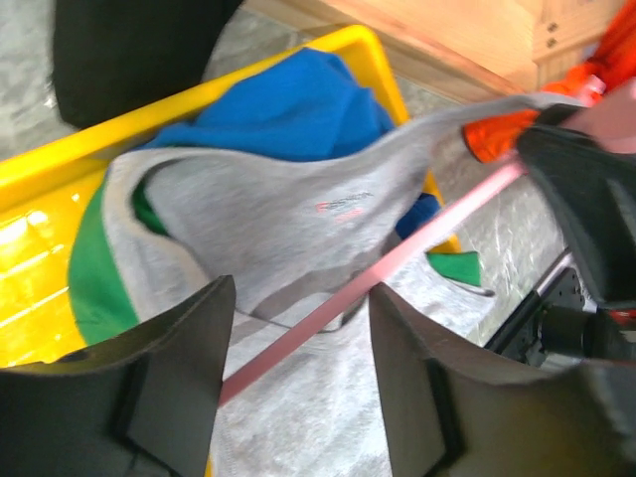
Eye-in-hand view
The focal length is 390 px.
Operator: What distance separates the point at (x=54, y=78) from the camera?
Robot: 20.7 cm
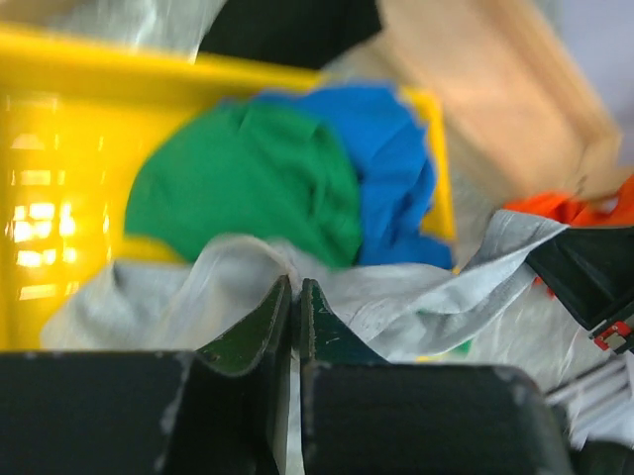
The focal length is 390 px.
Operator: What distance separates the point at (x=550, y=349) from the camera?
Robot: 53.7 cm
